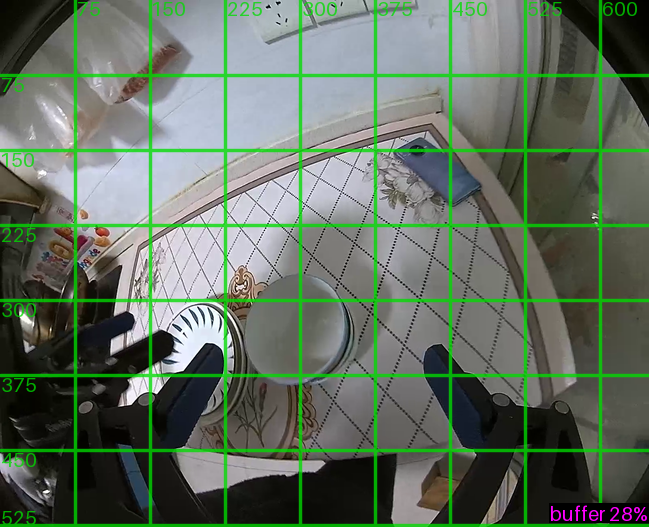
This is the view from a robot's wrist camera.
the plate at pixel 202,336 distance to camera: 37.2 cm
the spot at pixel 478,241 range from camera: 30.3 cm
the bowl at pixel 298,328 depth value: 28.9 cm
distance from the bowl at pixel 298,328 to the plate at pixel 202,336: 19.4 cm
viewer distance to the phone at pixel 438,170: 35.7 cm
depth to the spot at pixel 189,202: 55.2 cm
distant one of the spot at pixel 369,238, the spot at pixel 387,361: the spot at pixel 369,238
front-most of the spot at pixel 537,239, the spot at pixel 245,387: the spot at pixel 245,387
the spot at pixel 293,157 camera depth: 48.8 cm
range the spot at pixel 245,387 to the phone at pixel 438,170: 45.5 cm
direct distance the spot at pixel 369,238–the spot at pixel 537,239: 39.7 cm
